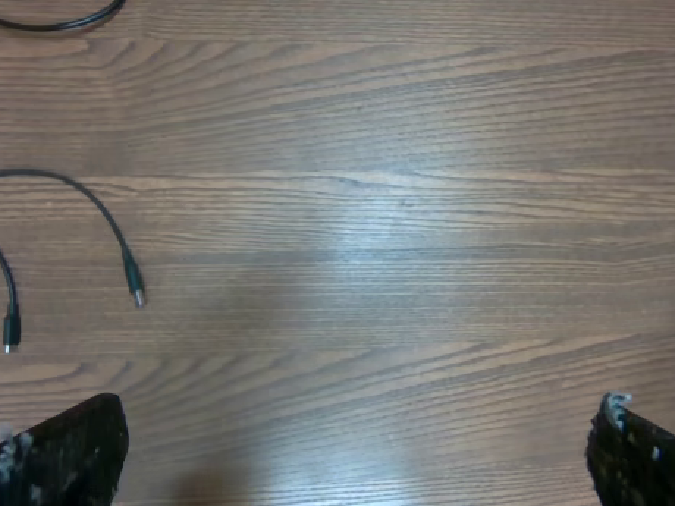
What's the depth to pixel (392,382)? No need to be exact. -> It's about 44 cm away.
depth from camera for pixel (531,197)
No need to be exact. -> Maybe 45 cm.
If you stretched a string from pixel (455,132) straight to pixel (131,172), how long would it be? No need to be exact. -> roughly 30 cm
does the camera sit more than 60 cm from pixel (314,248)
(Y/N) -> N.
